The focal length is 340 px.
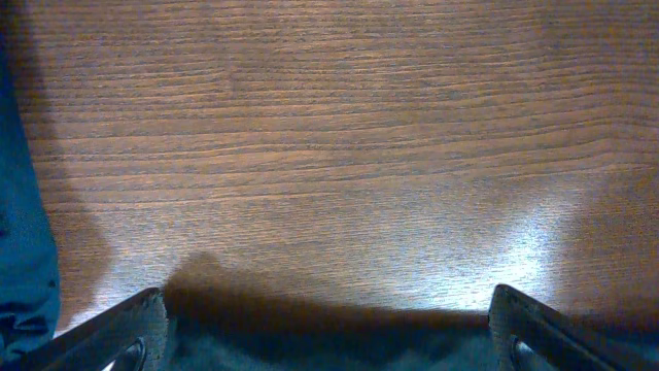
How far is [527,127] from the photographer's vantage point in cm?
17.3

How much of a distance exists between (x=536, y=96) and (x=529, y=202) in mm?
57

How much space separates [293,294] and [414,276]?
67mm

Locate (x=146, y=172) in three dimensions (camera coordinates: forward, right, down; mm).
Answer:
(159, -88, -6)

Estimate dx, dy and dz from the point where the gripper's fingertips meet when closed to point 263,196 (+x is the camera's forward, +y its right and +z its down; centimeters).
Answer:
(7.2, -3.3, -2.9)

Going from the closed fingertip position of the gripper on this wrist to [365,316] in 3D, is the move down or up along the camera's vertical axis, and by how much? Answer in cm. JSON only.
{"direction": "down", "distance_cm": 4.0}

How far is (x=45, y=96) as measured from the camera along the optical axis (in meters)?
0.147

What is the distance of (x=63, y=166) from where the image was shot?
15.4 cm

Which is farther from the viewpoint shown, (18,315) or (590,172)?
(590,172)

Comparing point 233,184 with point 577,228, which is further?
point 577,228

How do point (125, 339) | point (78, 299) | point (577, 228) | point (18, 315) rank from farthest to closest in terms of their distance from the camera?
point (577, 228) → point (78, 299) → point (18, 315) → point (125, 339)

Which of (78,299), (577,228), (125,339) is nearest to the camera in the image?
(125,339)

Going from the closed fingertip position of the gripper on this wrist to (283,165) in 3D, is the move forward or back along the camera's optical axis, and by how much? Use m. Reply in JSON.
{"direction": "forward", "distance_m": 0.069}

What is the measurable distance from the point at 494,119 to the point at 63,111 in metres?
0.205

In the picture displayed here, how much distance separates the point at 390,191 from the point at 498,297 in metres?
0.088

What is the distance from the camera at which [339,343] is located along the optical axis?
0.191 meters

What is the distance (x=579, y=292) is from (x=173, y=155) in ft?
0.795

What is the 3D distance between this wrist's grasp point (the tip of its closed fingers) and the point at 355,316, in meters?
0.103

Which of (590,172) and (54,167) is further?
(590,172)

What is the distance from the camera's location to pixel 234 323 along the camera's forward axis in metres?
0.182

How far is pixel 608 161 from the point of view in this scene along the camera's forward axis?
0.182m

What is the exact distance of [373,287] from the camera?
7.28 inches

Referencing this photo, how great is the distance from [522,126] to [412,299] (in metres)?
0.110

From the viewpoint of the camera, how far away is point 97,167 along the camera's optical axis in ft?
0.511

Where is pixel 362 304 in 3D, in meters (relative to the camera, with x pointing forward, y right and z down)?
(0.187, 0.018, 0.066)

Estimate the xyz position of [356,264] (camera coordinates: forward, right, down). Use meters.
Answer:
(0.181, 0.014, 0.042)

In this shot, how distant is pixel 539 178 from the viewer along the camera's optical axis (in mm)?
180
